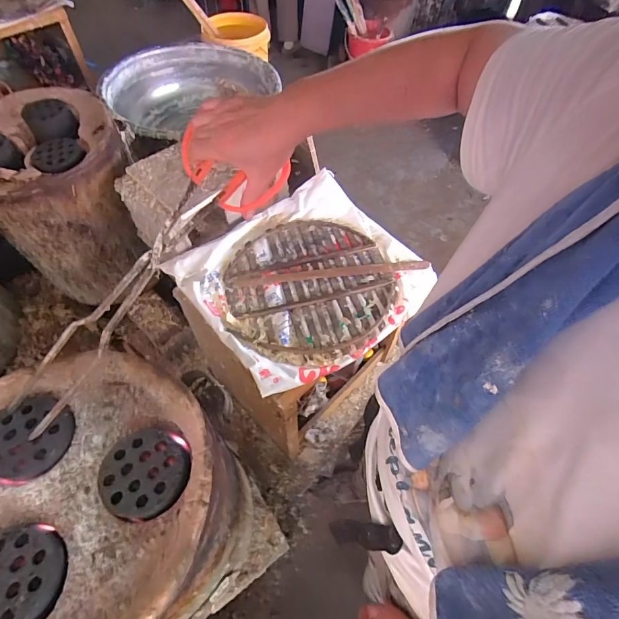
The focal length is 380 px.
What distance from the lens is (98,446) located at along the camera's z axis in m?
0.52

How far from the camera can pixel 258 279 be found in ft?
2.78

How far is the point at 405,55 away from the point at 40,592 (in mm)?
667

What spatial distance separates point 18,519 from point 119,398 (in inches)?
6.44

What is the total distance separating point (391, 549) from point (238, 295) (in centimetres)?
55.1

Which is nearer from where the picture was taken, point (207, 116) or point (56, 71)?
point (207, 116)

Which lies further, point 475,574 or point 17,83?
point 17,83

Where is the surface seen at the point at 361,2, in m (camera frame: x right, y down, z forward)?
(0.294, -1.748, 2.037)

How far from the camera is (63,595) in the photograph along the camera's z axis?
1.435 feet

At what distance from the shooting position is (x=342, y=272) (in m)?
0.86

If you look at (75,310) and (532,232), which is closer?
(532,232)

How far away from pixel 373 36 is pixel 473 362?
2299 millimetres

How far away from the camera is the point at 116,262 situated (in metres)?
1.02

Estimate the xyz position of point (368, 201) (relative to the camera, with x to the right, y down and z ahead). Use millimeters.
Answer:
(313, -574, 1950)

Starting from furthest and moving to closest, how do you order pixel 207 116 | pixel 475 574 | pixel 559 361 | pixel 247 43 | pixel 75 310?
1. pixel 247 43
2. pixel 75 310
3. pixel 207 116
4. pixel 475 574
5. pixel 559 361

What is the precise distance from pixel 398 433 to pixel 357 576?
1059mm

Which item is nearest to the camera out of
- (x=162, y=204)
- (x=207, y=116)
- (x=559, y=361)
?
(x=559, y=361)

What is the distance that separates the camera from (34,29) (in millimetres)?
1454

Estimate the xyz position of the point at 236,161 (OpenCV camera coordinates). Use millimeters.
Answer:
(-77, -158, 396)

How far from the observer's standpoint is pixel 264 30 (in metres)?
1.42

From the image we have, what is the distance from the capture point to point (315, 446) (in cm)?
112.7

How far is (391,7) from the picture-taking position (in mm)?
2057

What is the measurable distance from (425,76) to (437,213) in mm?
1653
